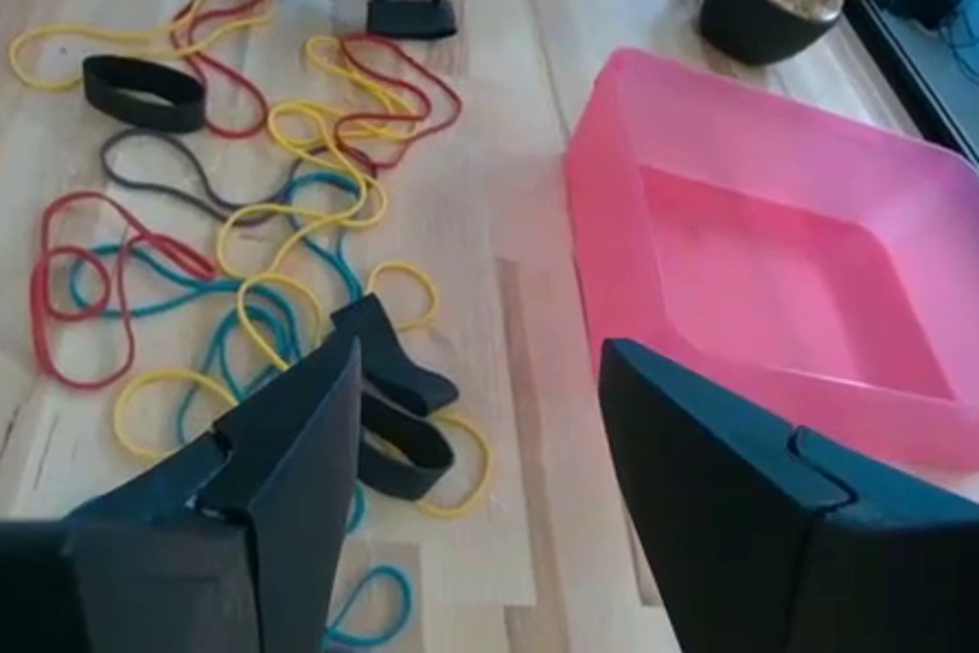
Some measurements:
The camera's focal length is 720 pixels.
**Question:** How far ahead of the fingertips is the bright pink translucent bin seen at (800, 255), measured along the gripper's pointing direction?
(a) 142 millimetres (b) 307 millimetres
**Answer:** b

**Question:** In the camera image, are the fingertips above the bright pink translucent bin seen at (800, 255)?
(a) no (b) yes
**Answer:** a

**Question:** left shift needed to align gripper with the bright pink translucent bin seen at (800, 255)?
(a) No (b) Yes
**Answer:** a

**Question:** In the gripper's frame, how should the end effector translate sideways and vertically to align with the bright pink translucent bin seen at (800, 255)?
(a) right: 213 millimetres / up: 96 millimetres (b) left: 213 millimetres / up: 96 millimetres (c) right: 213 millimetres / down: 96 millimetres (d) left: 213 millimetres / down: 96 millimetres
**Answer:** c

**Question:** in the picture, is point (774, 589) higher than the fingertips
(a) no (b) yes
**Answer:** a

